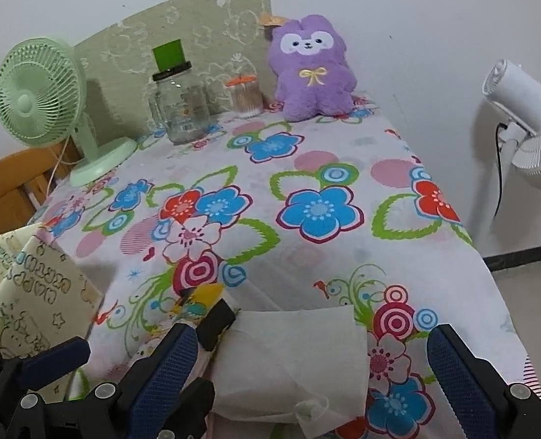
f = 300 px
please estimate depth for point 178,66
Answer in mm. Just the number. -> 450
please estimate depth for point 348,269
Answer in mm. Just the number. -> 220
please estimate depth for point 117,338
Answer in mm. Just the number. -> 215
